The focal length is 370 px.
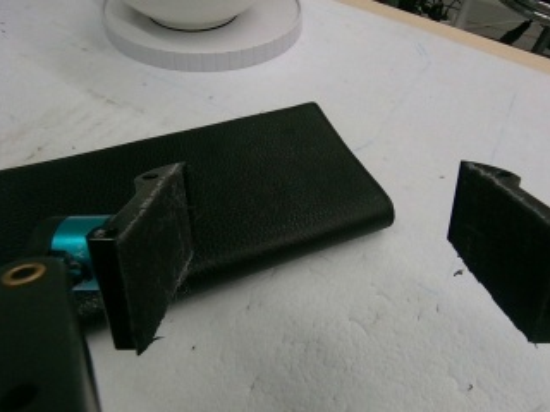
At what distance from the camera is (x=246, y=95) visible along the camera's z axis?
0.873 ft

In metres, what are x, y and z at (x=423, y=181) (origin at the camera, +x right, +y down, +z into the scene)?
(0.089, -0.015, 0.220)

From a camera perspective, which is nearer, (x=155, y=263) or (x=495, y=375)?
(x=155, y=263)

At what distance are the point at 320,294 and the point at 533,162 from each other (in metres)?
0.174

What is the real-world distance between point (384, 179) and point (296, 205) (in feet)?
0.223

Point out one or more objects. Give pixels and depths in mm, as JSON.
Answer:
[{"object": "white mat", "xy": [332, 327], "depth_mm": 163}, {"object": "case", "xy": [272, 181], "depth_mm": 191}]

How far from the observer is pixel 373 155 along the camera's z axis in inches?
9.15

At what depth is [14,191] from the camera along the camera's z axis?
0.180 metres

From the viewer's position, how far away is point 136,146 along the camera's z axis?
0.667ft

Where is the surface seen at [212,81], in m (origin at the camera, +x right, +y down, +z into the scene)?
(-0.045, -0.091, 0.274)

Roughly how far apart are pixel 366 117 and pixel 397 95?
0.129 ft

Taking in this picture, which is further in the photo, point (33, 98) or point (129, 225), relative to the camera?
point (33, 98)

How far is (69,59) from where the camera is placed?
0.285 metres

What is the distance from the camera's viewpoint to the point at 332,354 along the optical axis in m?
0.155

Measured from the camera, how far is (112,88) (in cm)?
26.5

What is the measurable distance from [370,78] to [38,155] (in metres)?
0.231

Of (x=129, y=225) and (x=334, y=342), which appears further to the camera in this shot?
(x=334, y=342)

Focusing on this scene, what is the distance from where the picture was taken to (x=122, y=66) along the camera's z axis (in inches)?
11.14
